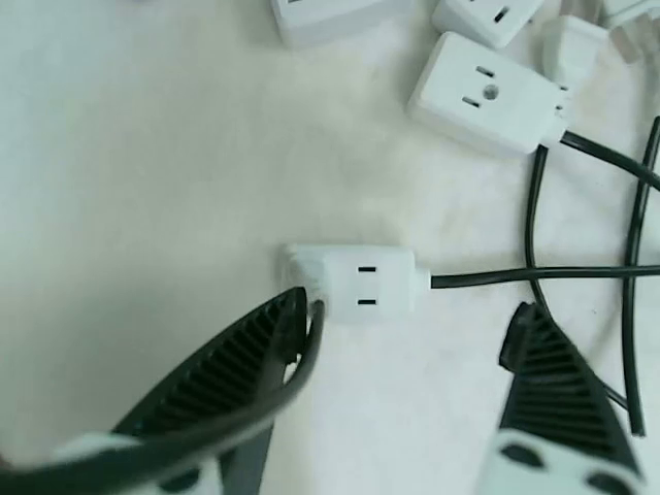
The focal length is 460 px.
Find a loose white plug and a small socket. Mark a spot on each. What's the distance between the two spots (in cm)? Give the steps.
Loose white plug: at (572, 46), depth ≈ 17.5 cm
Small socket: at (366, 284), depth ≈ 17.3 cm
Offset in the image plane ≈ 11.8 cm
Depth offset = 17.5 - 17.3 = 0.2 cm
Distance = √(offset in the image plane² + depth offset²) = √(11.8² + 0.2²) = 11.8 cm
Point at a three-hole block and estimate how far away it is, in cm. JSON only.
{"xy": [495, 98], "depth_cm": 16.7}
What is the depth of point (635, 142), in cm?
19.1
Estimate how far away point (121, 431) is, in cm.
7.8
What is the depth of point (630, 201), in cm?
19.2
